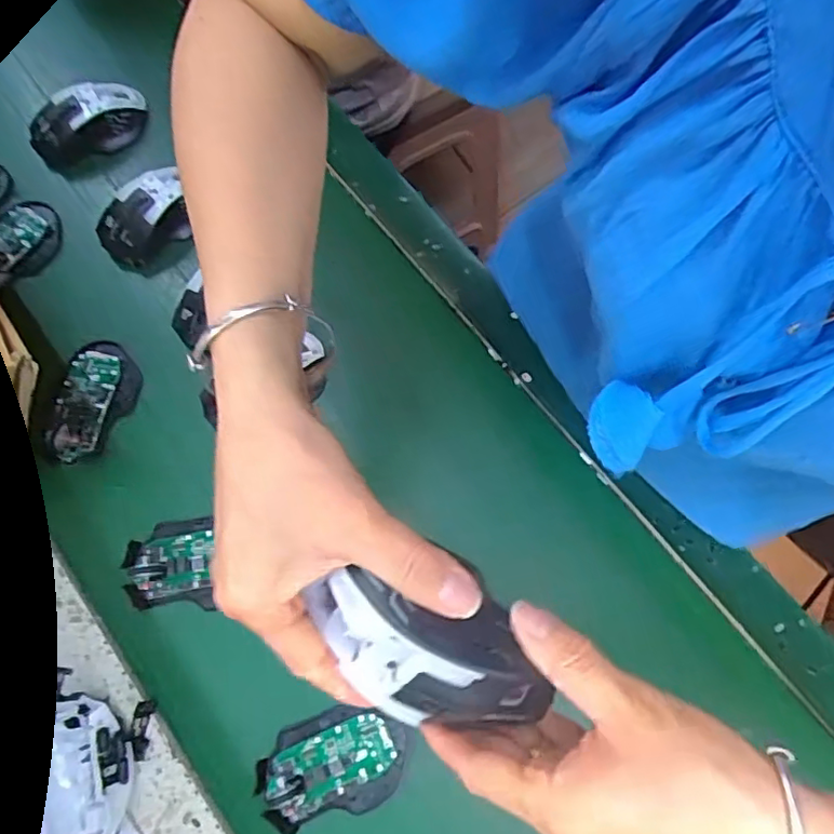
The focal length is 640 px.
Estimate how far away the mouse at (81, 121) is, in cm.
64.1
